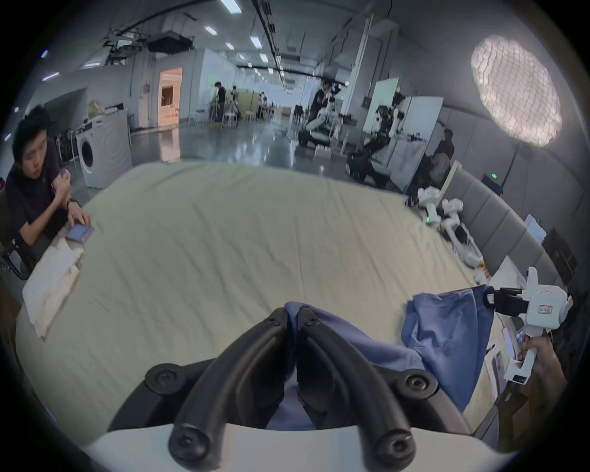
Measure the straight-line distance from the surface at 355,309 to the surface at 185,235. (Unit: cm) Just about 42.5 centimeters.
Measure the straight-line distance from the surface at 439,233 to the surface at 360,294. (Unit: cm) Just about 72.3 centimeters.
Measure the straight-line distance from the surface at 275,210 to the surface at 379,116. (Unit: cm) Just about 266.1 centimeters.
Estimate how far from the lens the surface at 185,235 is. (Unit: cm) Roughly 37.5 centimeters.
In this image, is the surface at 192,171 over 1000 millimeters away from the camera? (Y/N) N
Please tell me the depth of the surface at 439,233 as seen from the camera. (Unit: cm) The surface at 439,233 sits about 71.0 centimeters away.
